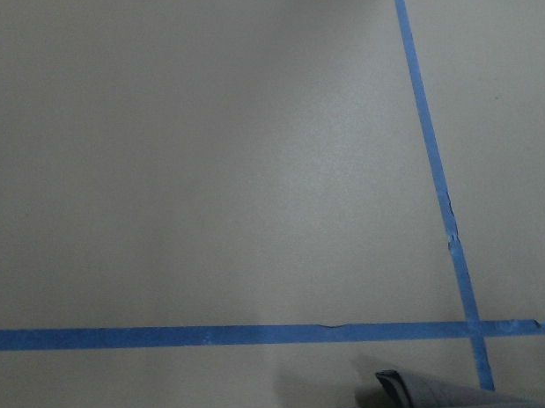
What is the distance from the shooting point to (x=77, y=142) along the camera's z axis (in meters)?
0.248

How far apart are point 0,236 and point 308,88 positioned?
21.7 cm

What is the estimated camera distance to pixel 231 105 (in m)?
0.282

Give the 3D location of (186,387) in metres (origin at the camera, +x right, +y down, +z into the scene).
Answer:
(-0.044, 0.095, 0.209)

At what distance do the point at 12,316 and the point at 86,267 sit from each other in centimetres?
4.1

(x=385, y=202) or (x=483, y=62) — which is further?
(x=483, y=62)

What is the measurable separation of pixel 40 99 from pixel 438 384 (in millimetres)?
293

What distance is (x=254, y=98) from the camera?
0.946ft

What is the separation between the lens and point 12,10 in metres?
0.273

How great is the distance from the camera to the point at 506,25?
38.3 centimetres

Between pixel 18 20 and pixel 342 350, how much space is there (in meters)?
0.295

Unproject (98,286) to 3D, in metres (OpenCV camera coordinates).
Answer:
(-0.093, 0.044, 0.219)

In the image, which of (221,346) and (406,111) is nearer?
(221,346)

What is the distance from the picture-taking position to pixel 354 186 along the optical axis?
0.278 metres

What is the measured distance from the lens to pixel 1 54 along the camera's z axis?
0.258 meters

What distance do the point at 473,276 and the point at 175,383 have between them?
7.82 inches

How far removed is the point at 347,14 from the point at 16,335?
32.3 cm

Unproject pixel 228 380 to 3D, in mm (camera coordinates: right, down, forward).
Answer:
(-23, 93, 215)

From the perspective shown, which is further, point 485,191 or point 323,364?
point 485,191

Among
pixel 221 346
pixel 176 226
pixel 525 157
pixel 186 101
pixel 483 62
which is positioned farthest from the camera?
pixel 483 62

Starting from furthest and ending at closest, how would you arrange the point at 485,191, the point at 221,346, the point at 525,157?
the point at 525,157 → the point at 485,191 → the point at 221,346

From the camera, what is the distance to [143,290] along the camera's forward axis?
22.3cm

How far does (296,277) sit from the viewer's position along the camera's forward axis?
24.5 centimetres
